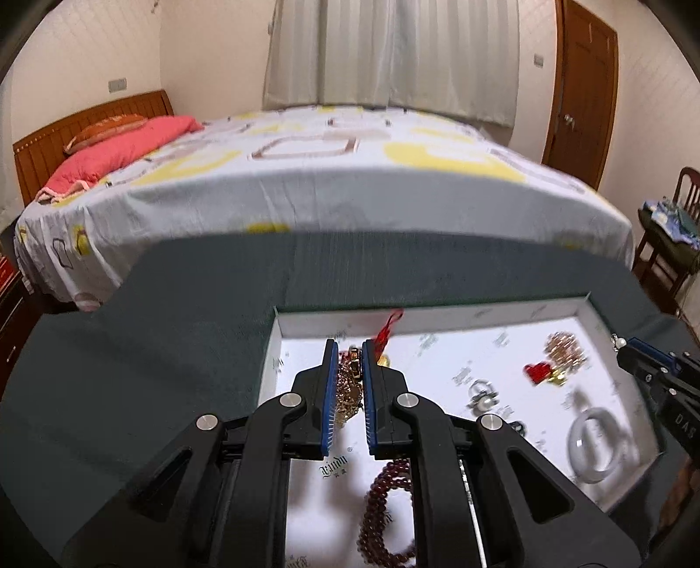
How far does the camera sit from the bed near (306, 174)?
~384 mm
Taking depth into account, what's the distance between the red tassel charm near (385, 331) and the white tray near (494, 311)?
~103 mm
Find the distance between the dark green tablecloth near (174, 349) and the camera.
~200 mm
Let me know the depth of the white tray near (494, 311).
~216 mm
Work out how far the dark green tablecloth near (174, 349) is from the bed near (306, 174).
~304 mm
